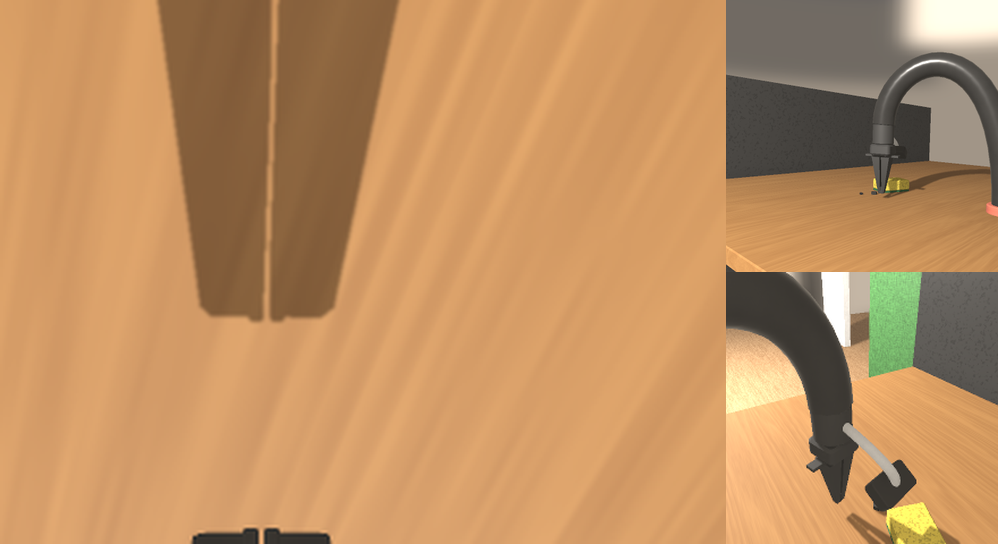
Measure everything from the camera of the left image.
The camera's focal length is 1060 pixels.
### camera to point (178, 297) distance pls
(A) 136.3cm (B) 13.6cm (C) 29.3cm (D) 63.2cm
B

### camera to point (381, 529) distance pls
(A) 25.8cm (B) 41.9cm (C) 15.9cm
C

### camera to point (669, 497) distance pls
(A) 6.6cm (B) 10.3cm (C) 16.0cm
C

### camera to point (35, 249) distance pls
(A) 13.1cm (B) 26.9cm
A

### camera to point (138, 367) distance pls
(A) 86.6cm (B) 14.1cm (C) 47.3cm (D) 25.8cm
B

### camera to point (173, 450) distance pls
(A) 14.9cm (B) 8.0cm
A

